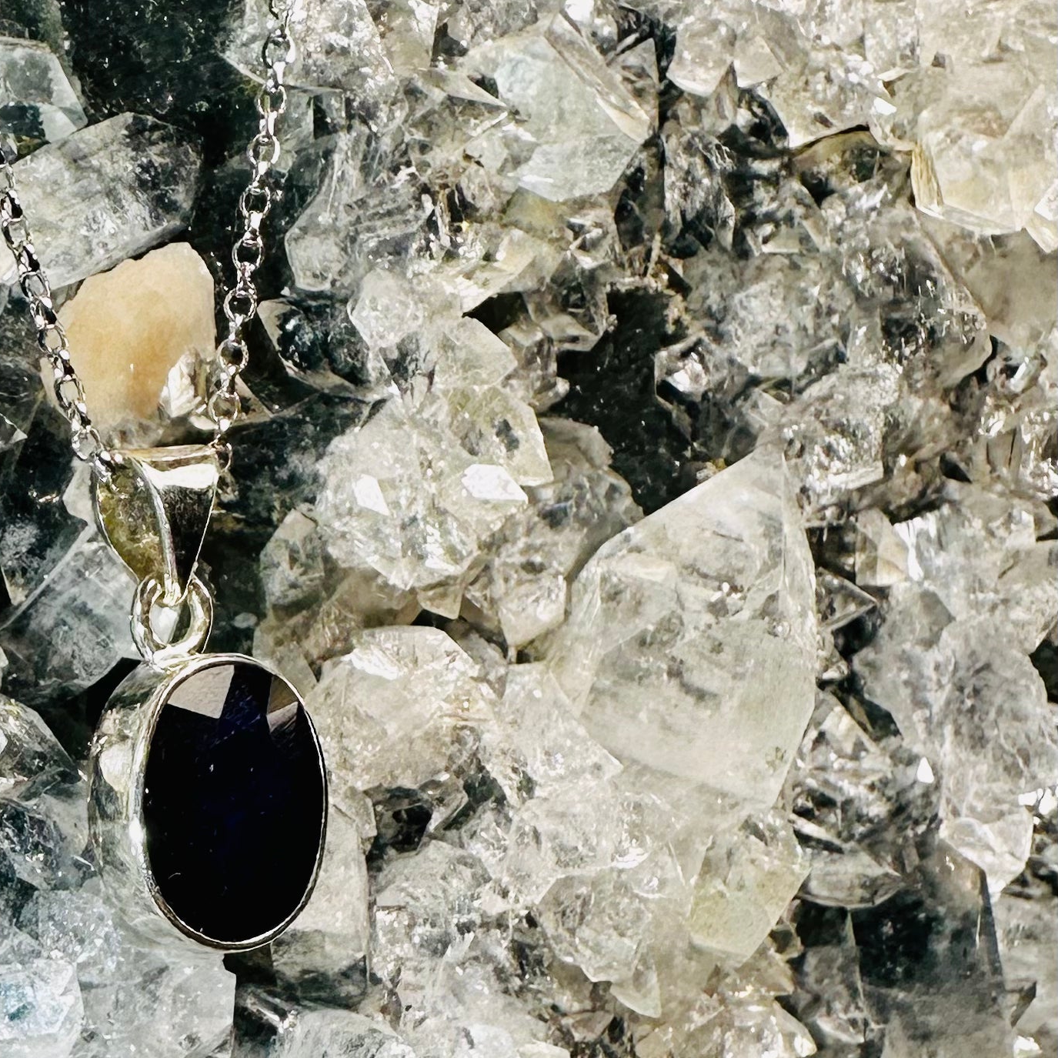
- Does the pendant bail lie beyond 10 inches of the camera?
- No.
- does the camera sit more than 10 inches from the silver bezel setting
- No.
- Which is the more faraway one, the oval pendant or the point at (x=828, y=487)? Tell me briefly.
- The farther one is the point at (x=828, y=487).
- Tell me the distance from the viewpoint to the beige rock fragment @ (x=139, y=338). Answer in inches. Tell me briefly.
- About 5.5 inches.
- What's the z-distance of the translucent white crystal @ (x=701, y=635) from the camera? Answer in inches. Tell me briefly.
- Around 5.8 inches.
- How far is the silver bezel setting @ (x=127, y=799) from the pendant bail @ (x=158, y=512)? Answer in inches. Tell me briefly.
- roughly 0.5 inches
